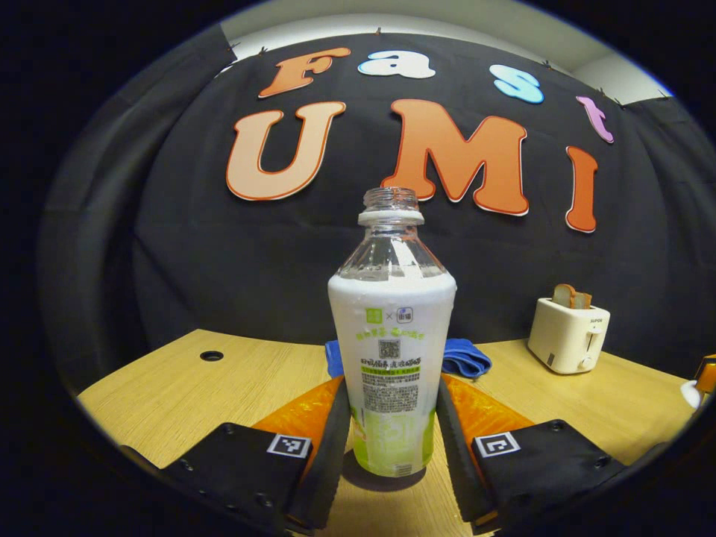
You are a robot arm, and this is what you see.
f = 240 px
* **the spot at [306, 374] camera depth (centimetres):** 38.6
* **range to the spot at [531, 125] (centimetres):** 40.0
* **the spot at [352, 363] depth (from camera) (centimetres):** 9.7
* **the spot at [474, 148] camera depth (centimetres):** 41.6
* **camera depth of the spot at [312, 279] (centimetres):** 47.9
